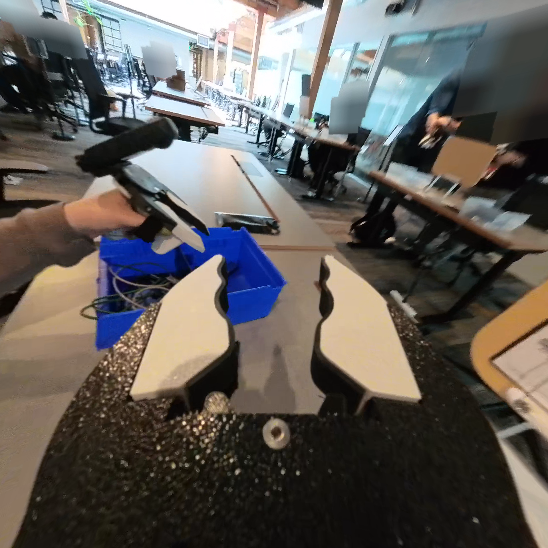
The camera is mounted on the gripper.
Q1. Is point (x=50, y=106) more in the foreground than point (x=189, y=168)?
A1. No.

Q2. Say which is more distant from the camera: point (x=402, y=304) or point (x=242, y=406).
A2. Point (x=402, y=304).

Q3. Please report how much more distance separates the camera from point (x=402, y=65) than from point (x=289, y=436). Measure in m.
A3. 4.15 m.

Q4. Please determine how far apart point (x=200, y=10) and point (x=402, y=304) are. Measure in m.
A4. 6.90 m.

